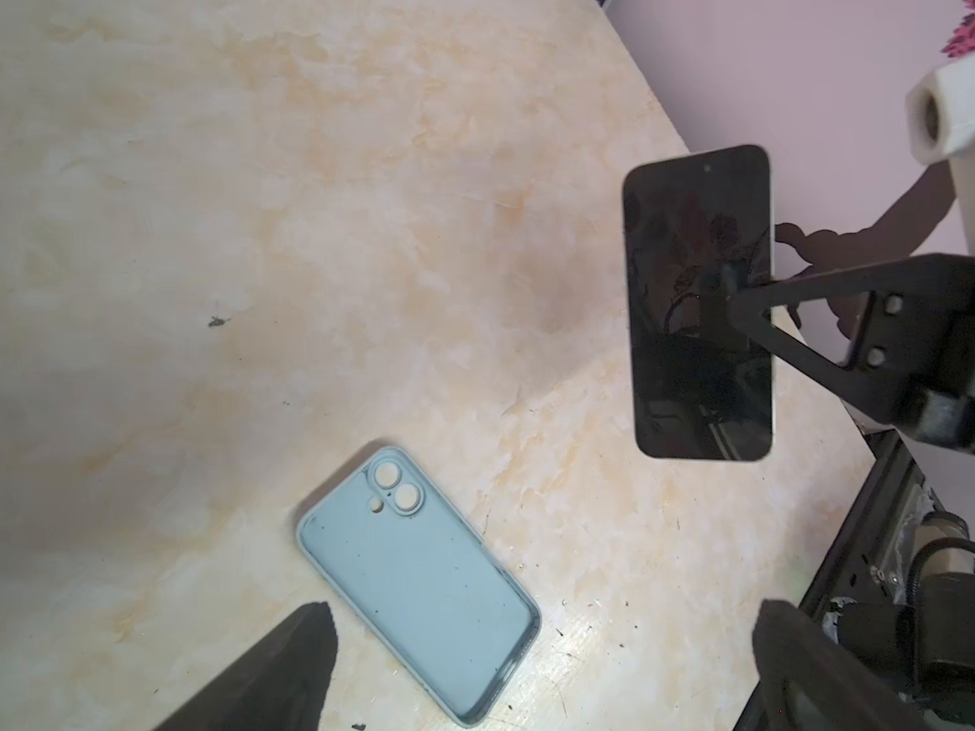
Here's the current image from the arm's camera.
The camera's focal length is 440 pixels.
I'm aiming for the phone case at pixel (410, 567): left or right from here?
Answer: Left.
How far does the TCP still need to travel forward to reach the level of the phone case at pixel (410, 567)? Round it.
Answer: ~5 inches.
